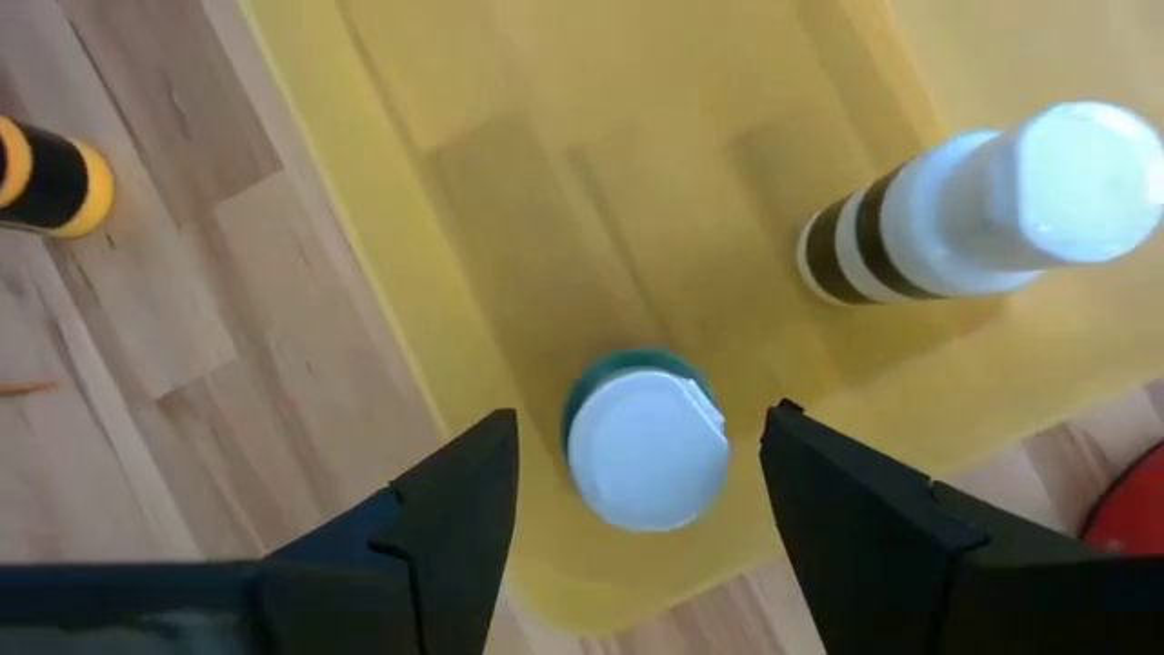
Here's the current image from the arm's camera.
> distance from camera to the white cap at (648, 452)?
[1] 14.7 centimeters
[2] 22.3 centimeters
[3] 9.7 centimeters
[3] 9.7 centimeters
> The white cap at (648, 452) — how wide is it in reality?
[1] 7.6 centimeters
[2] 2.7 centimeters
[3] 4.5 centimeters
[2] 2.7 centimeters
